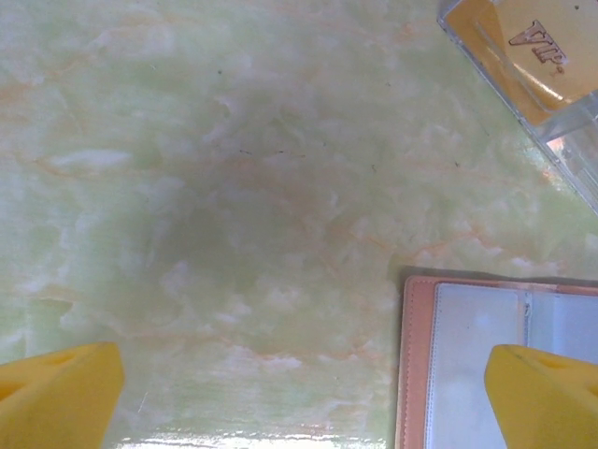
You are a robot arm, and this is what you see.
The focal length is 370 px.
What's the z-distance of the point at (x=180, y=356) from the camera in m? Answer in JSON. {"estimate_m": 0.160}
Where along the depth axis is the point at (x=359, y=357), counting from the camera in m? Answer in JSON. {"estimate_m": 0.183}
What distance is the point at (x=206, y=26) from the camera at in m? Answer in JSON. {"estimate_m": 0.175}
